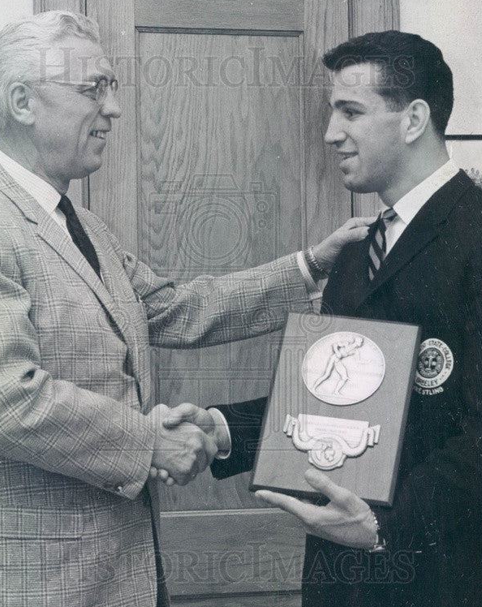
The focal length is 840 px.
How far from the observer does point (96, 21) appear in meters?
1.93

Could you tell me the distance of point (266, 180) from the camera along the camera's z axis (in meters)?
1.96

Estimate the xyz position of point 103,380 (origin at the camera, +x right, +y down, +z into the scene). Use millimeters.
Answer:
(-294, 164, 1782)

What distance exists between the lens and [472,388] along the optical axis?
1.85 meters

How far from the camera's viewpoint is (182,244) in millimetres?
1957

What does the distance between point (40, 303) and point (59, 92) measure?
0.46 metres

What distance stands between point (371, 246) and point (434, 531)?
656 mm

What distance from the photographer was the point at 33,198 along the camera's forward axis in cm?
180

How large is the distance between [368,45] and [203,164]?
46 centimetres

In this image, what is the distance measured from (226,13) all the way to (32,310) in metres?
0.83

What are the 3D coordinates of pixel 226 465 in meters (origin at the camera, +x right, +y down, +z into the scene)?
(-0.03, 0.37, 1.89)

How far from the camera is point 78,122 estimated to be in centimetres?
186

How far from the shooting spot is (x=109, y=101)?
1.89 meters

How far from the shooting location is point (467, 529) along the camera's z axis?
1.90m

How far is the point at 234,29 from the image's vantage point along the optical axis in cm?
196

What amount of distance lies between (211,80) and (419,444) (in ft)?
3.12

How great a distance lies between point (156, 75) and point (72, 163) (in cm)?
29

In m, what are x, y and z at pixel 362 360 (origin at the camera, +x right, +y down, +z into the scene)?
(0.26, 0.12, 1.83)
